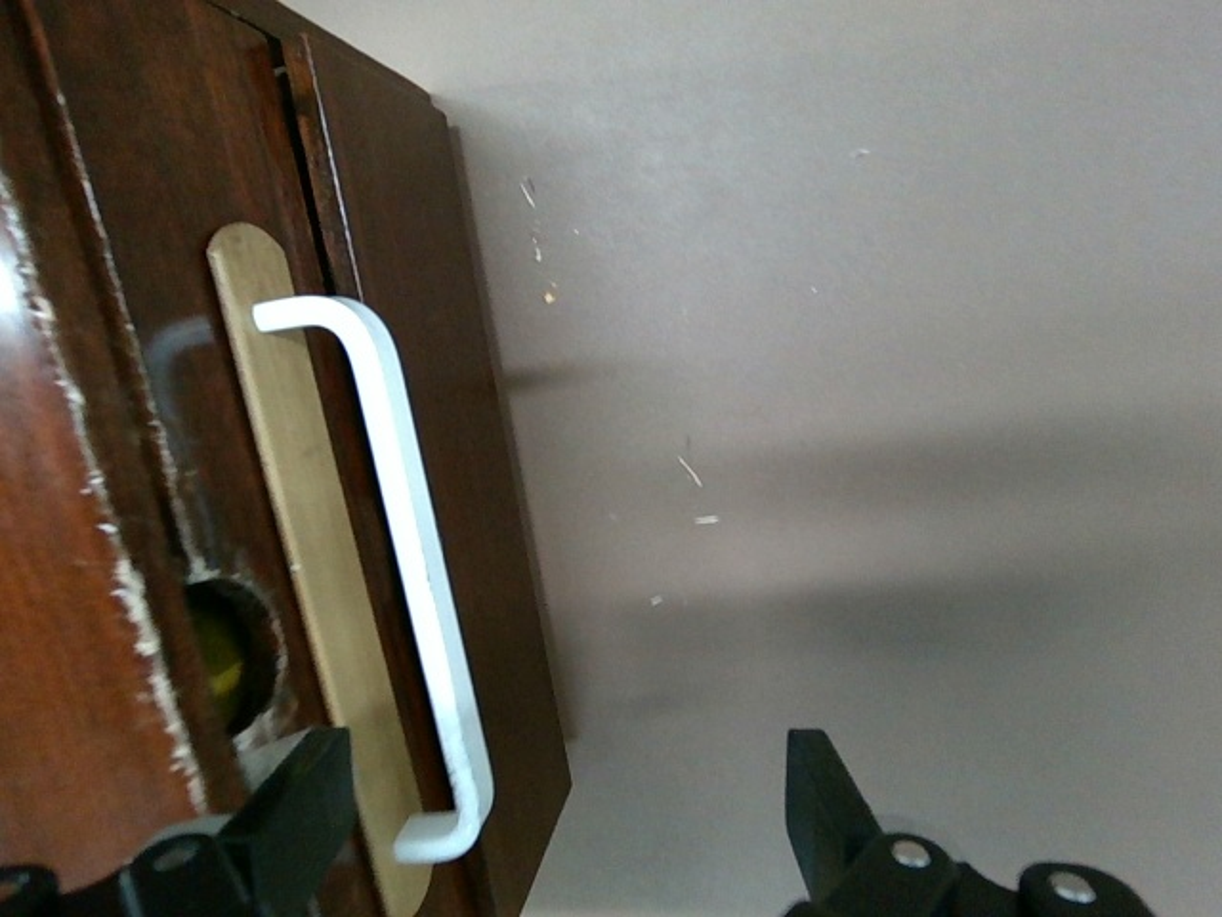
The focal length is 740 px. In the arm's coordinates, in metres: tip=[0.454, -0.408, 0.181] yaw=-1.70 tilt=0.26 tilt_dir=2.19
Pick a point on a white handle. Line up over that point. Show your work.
White handle: pixel (434, 835)
Where the gripper would land: (670, 495)
Gap right in the image: about -0.051 m
Gap up in the image: about -0.056 m
Image right, in the arm's axes = (cos(yaw), sin(yaw)) = (cos(-1.70), sin(-1.70)) = (-0.129, -0.992)
Image up, in the arm's axes = (-sin(yaw), cos(yaw)) = (0.992, -0.129)
Move = gap right * image right + gap up * image up = -0.051 * (-0.129, -0.992) + (-0.056) * (0.992, -0.129) = (-0.049, 0.058) m
Target = tip + move = (0.454, -0.408) + (-0.049, 0.058) = (0.405, -0.350) m
Length of the move = sqrt((-0.049)^2 + 0.058^2) = 0.076 m
Lined up before the move (within 0.02 m)? 0.076 >= 0.02, so no
